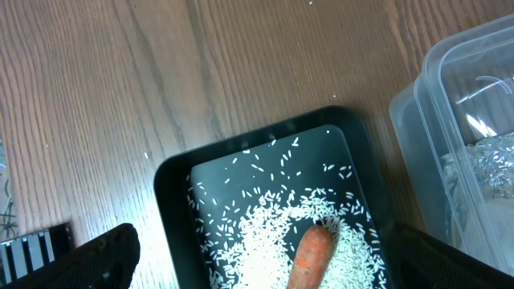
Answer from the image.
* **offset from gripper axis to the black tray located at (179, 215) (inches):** left 3.0, down 3.9
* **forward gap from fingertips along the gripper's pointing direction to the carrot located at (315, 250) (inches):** 3.5
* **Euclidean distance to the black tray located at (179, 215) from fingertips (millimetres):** 176
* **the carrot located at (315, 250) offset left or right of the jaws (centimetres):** right 4.9
